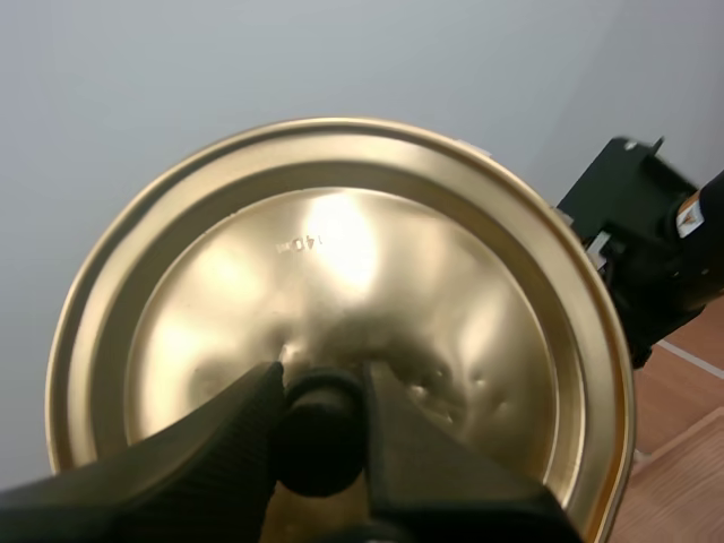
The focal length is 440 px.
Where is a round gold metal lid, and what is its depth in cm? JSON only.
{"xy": [315, 242], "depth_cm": 13.7}
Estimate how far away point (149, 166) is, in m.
0.36
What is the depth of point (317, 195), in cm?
13.6
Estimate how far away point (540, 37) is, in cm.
43.5
